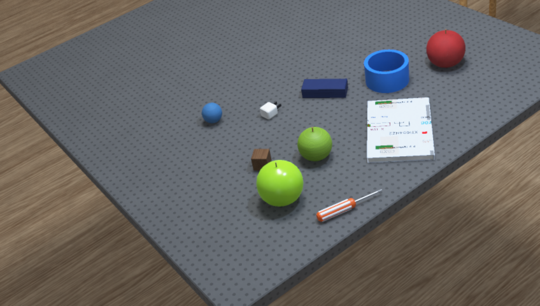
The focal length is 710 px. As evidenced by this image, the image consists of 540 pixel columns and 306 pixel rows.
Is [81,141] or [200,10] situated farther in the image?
[200,10]

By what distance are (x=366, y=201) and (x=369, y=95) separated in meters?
0.32

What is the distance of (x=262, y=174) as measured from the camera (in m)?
1.23

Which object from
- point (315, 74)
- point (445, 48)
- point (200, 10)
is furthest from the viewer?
point (200, 10)

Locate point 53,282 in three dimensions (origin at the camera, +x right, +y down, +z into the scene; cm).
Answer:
(-70.6, 42.3, 231.4)

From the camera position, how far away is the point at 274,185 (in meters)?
1.21

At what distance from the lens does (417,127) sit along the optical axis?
135.1 cm

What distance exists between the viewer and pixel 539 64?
4.815ft

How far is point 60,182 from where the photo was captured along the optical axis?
2719 mm

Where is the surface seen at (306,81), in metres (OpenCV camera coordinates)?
(0.078, -0.151, 1.508)

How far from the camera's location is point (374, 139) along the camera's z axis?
1.34 metres

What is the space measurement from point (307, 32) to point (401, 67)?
337 millimetres

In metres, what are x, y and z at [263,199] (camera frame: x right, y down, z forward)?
(-0.012, 0.082, 1.246)

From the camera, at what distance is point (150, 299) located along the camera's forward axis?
2193 mm

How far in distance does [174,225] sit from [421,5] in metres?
0.86

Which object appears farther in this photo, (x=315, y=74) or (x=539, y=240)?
(x=539, y=240)

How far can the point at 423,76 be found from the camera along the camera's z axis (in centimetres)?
150.0

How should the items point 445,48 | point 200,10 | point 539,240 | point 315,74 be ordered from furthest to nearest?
1. point 539,240
2. point 200,10
3. point 315,74
4. point 445,48

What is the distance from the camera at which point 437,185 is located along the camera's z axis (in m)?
2.38

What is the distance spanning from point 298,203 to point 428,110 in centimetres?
33.5

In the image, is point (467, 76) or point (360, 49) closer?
point (467, 76)

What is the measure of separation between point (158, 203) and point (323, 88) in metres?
0.42

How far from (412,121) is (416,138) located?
5.3 cm
